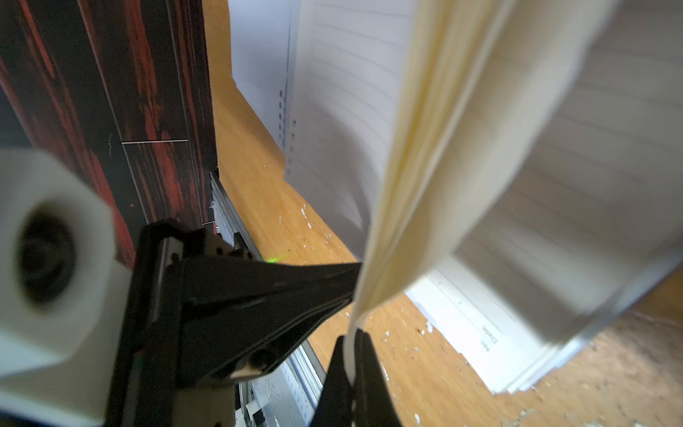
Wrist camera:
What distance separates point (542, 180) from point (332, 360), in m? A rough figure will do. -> 0.09 m.
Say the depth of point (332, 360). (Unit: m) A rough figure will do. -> 0.08 m.
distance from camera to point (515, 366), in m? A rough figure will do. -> 0.10 m.
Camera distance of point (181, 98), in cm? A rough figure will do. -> 49 cm.
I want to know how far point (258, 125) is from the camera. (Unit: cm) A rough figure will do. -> 29 cm.
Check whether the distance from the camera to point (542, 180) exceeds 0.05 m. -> Yep.
